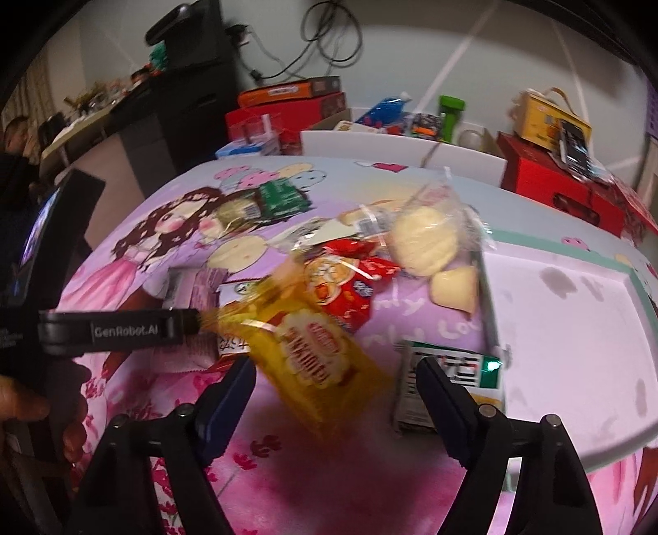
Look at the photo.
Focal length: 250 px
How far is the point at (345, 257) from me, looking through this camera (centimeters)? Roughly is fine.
Around 19 centimeters
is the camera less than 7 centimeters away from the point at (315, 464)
No
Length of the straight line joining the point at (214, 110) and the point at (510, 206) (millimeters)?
Around 784 millimeters
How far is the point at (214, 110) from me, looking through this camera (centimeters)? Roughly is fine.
Around 55 centimeters
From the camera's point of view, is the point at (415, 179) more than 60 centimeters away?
No
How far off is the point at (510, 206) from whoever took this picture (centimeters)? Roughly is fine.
Around 30 centimeters
